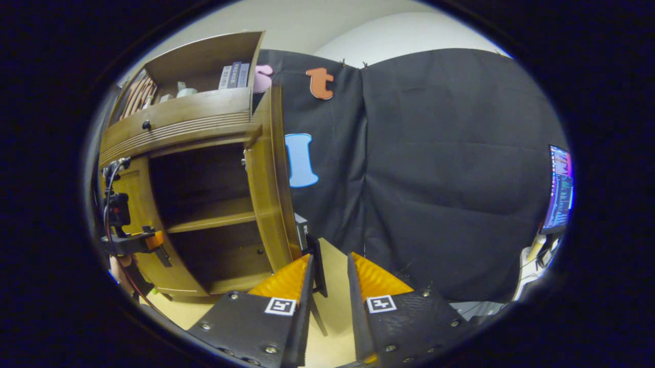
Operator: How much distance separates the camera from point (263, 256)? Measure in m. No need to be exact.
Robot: 0.61 m
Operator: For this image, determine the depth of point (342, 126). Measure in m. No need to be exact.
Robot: 0.91 m
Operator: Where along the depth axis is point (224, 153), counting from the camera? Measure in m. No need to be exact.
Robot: 0.58 m
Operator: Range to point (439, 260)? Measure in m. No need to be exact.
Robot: 0.64 m
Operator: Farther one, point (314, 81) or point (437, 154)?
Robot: Point (314, 81)
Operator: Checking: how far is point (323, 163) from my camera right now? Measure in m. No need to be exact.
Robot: 0.89 m
